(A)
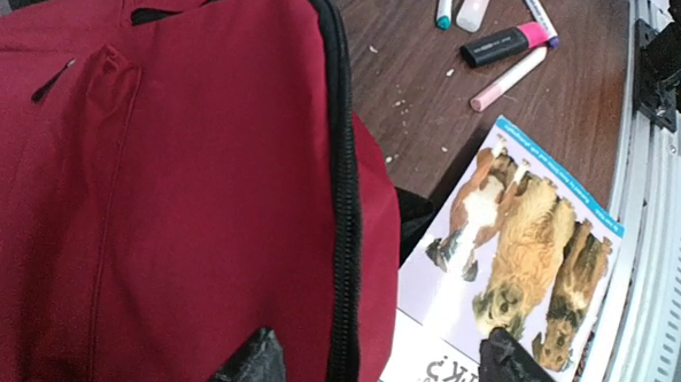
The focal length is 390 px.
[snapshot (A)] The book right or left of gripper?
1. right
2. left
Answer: 1
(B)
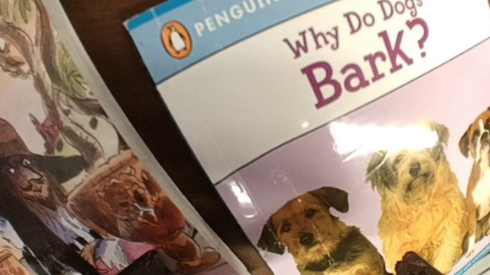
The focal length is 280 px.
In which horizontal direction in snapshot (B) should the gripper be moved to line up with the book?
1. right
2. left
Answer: 1
